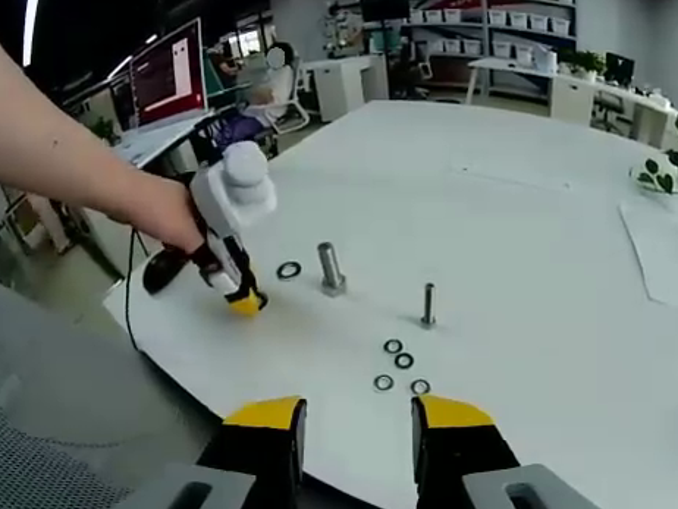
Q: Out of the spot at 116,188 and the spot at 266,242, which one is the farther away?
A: the spot at 266,242
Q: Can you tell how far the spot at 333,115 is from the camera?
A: 138 in
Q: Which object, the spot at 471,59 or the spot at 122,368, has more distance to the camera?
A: the spot at 471,59
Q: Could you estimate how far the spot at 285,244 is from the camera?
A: 19 in
